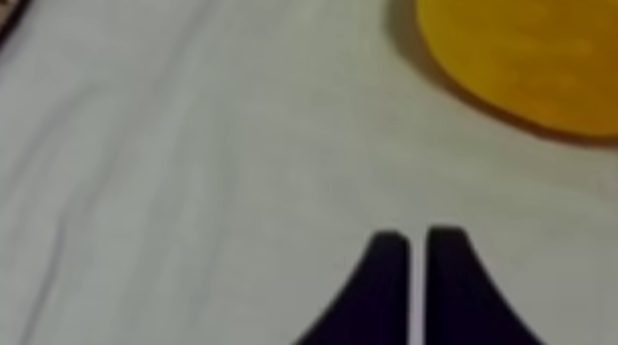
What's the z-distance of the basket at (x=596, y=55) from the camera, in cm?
That's 30.3 centimeters.
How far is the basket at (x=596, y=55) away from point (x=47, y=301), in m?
I get 0.241 meters.
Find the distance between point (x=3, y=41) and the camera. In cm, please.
35.8 centimeters.
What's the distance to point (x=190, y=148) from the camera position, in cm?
I'd estimate 33.7 centimeters.
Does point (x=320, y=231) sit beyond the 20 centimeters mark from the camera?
Yes.
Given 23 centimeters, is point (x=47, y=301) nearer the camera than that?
No.
